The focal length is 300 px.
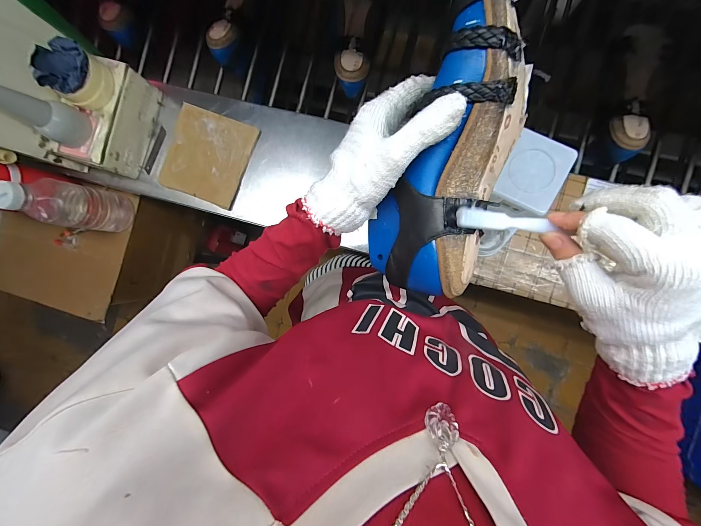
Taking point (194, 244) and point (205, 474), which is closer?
point (205, 474)

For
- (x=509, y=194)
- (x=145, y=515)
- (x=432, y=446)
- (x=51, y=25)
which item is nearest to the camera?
(x=145, y=515)

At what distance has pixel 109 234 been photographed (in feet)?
2.483

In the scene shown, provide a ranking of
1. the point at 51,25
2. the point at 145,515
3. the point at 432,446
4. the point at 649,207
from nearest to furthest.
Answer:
the point at 145,515
the point at 432,446
the point at 649,207
the point at 51,25

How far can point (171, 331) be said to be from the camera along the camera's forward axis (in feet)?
0.658

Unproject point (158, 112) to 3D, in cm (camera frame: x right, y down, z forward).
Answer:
(-40.9, -32.3, 63.6)

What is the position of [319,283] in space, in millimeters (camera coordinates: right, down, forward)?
(-54, 34, 513)

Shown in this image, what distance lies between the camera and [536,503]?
158mm

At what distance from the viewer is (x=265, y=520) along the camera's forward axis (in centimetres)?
12.4

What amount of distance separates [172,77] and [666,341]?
0.927 m

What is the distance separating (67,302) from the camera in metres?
0.727

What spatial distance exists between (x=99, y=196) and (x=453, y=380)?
2.663ft

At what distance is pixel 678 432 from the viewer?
23.7 cm

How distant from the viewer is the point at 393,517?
131mm

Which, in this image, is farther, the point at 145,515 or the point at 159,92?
the point at 159,92

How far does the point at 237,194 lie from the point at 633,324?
0.619 metres

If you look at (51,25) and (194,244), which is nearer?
(51,25)

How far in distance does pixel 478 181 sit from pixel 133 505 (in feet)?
0.875

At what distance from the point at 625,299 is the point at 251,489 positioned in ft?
0.827

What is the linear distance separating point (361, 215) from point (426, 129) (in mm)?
85

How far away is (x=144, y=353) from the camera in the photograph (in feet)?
0.581

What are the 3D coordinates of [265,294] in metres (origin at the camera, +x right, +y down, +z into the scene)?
(-0.091, 0.034, 0.322)

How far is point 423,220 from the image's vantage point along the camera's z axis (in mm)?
244
